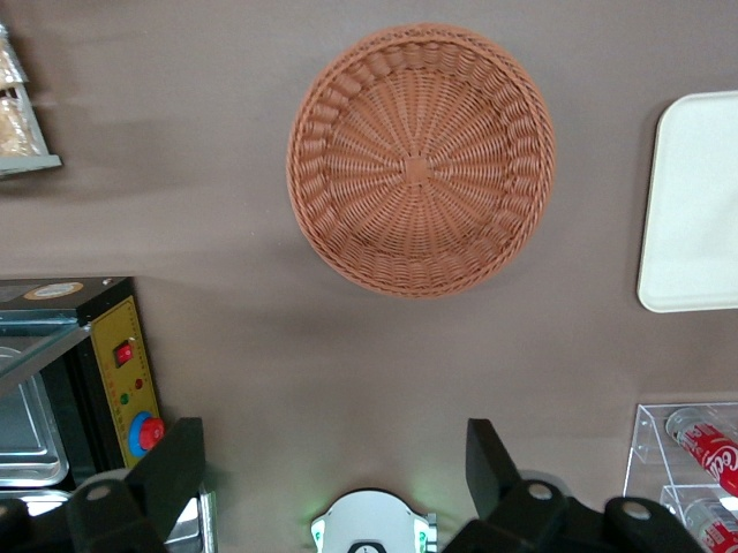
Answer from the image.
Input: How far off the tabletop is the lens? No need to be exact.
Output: around 22 in
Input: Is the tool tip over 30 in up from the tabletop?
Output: no
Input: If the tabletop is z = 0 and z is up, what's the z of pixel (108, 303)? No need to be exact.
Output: around 2 in
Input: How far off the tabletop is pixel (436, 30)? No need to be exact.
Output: around 2 in
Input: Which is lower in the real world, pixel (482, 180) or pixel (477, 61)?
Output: pixel (482, 180)
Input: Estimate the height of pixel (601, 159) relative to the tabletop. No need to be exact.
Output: around 0 in
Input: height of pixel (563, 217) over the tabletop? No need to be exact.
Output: around 0 in
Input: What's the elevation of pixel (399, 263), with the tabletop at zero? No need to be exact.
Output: around 1 in
